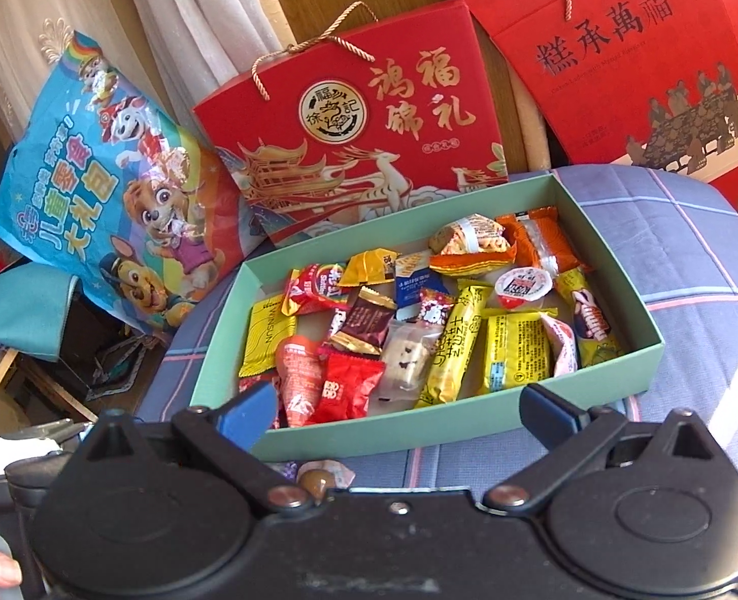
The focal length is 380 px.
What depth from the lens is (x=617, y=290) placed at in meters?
0.251

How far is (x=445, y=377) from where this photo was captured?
27.5 cm

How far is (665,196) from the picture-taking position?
1.170 feet

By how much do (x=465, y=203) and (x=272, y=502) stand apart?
1.241 ft

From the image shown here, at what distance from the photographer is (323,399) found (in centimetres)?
29.7

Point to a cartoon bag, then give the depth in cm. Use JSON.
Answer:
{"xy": [124, 203], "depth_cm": 47.4}

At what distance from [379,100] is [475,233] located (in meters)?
0.163

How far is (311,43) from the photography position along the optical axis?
0.313m

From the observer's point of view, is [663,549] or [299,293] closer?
[663,549]

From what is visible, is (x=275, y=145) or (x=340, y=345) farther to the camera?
(x=275, y=145)

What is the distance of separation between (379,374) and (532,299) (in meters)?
0.139

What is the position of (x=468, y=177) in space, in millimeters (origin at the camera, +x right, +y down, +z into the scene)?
(107, -133, 385)

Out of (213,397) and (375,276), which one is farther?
(375,276)

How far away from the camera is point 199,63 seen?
403mm

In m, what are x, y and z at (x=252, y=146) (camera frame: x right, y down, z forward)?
(-0.138, -0.178, 0.401)

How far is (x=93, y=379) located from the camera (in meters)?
0.909

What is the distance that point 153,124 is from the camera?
44.4 cm

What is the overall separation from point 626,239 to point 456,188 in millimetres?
198
